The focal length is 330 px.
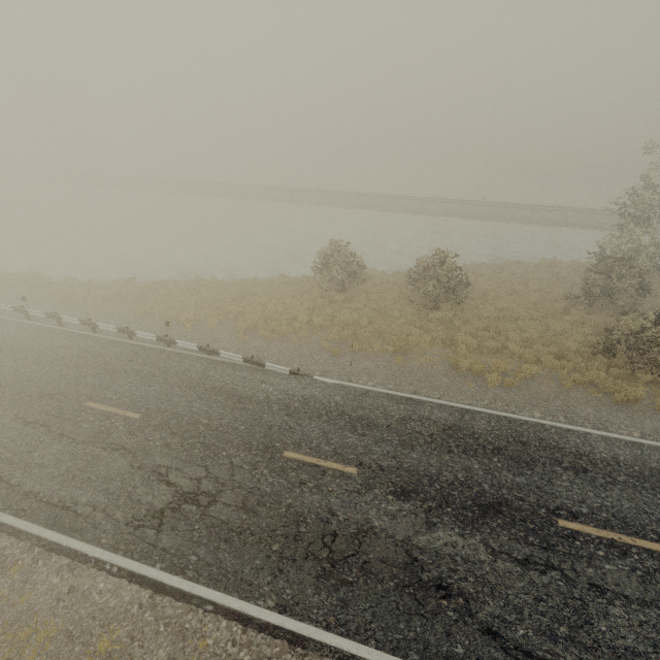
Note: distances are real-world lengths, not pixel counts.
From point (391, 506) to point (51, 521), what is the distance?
8646 mm

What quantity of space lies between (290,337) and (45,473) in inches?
373

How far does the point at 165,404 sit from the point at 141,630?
6.23 meters

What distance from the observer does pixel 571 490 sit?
9023mm

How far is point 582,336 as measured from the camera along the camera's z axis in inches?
626

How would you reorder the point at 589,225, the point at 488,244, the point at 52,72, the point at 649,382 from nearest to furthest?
the point at 649,382
the point at 488,244
the point at 589,225
the point at 52,72

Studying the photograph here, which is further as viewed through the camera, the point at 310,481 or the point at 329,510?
the point at 310,481

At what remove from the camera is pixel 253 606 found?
22.8ft

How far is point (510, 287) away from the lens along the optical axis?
1934cm

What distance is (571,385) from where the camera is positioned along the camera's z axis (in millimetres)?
12484

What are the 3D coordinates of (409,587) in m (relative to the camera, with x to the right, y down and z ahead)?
(1.74, 5.61, 7.19)

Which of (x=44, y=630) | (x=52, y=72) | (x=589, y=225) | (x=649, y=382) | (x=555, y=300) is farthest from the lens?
(x=52, y=72)

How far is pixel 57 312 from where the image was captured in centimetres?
1716

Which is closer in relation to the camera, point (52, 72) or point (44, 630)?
point (44, 630)

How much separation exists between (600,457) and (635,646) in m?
4.77

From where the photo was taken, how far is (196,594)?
7.12 m

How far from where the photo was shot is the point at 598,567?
7488mm

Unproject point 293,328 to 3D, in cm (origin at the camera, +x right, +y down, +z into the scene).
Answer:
(-176, -7, 1589)

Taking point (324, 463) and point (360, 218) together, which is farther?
point (360, 218)

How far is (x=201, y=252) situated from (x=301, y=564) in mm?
23864

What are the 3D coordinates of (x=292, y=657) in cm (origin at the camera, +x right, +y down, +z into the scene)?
(-73, 636, 641)

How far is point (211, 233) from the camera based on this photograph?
99.2 feet
